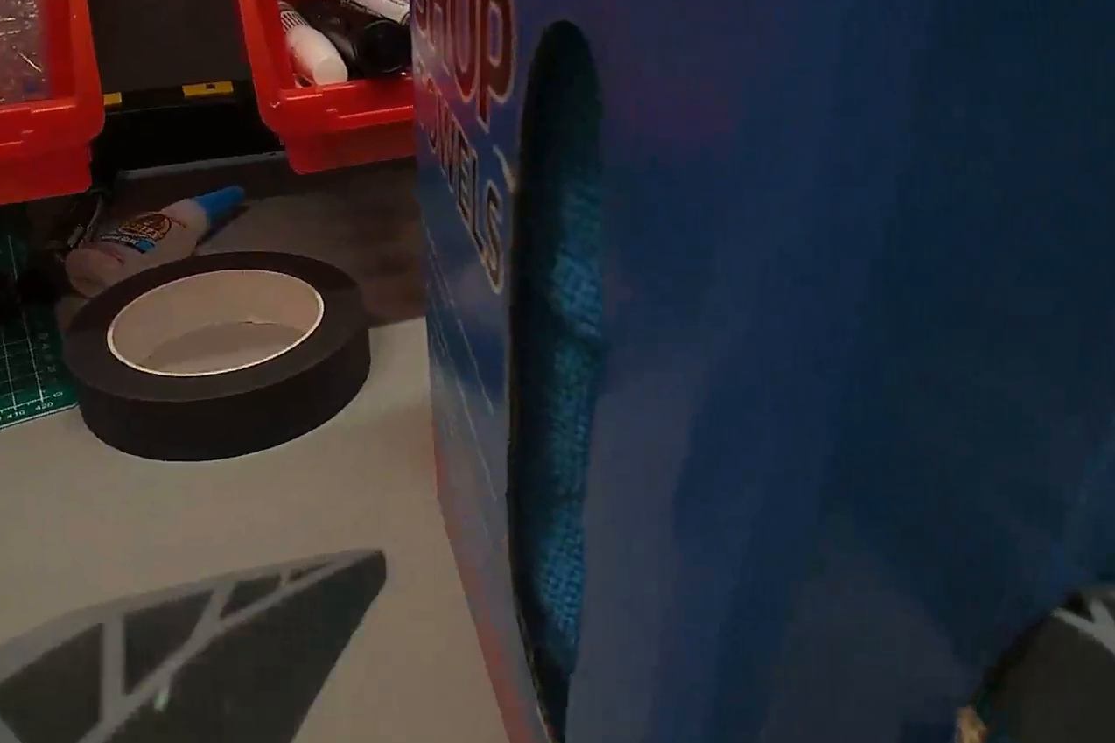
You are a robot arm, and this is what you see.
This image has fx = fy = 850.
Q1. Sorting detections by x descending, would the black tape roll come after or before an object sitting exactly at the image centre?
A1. After.

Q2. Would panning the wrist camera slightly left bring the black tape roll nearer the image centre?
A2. Yes.

